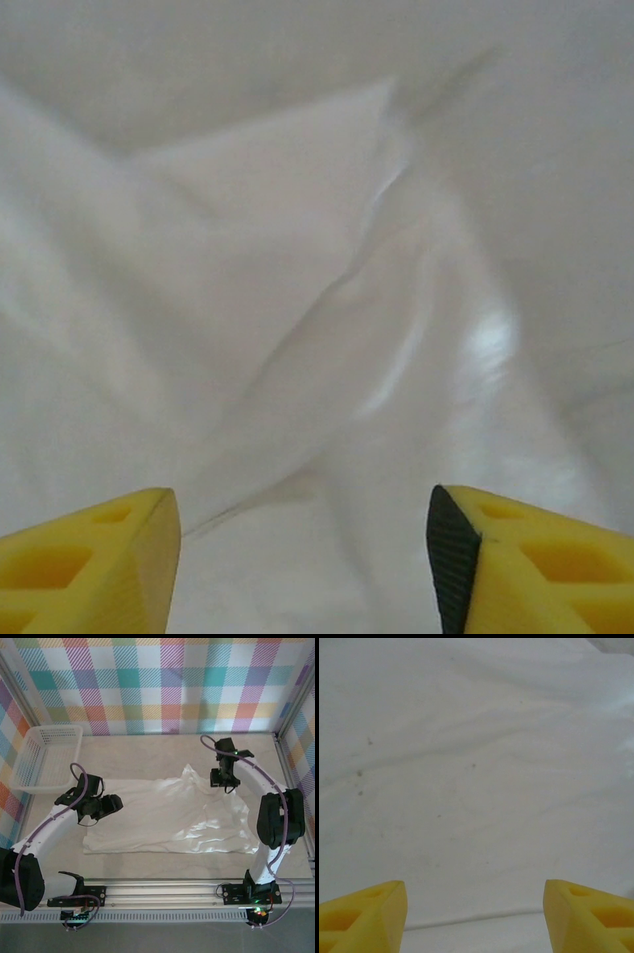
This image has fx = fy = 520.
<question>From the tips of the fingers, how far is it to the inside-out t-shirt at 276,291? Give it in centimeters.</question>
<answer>9.4</answer>
